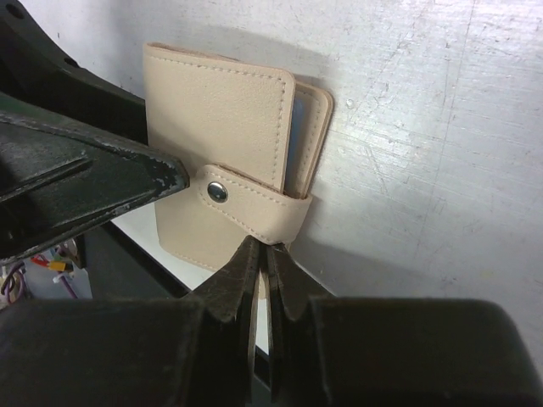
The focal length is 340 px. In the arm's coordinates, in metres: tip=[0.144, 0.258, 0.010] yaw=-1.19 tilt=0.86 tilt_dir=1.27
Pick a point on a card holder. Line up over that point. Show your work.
Card holder: pixel (219, 110)
Spot straight below the gripper: (276, 237)
Error right in the image ≈ -0.009 m
Error up in the image ≈ 0.058 m
Image right, in the arm's axes = (cos(yaw), sin(yaw)) = (cos(-1.19), sin(-1.19)) = (0.372, -0.928)
Image up, in the arm's axes = (-sin(yaw), cos(yaw)) = (0.928, 0.372)
Move = error right * image right + error up * image up = -0.009 * (0.372, -0.928) + 0.058 * (0.928, 0.372) = (0.050, 0.030) m
Goal = tip + move = (0.144, 0.258) + (0.050, 0.030) = (0.194, 0.288) m
Distance to move = sqrt(0.050^2 + 0.030^2) = 0.058 m
Already lined up (within 0.02 m)? 0.058 >= 0.02, so no
